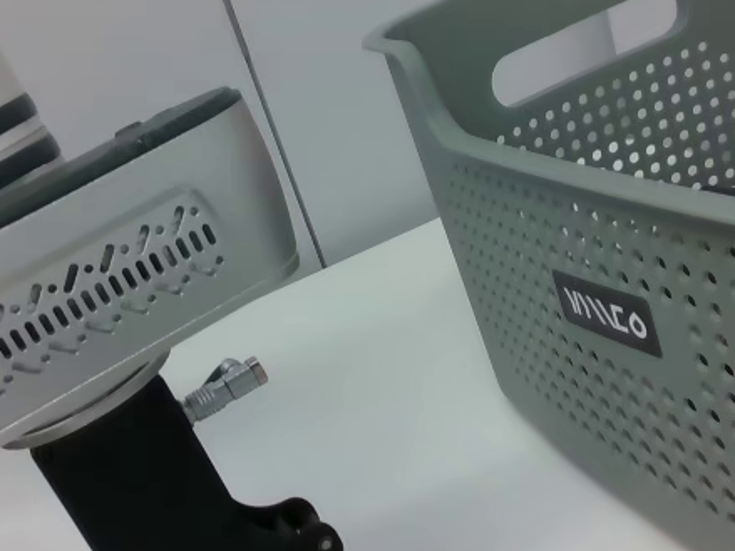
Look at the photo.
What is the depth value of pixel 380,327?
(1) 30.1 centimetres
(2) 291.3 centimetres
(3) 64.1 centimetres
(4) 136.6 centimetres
(3)
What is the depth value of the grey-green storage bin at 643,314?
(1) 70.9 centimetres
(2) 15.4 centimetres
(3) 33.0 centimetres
(3)
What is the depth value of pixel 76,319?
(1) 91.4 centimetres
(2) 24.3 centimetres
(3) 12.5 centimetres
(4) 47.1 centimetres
(2)
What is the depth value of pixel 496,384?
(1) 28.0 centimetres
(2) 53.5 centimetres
(2)
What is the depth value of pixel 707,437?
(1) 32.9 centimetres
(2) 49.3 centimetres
(1)
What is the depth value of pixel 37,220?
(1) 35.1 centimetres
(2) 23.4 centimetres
(2)
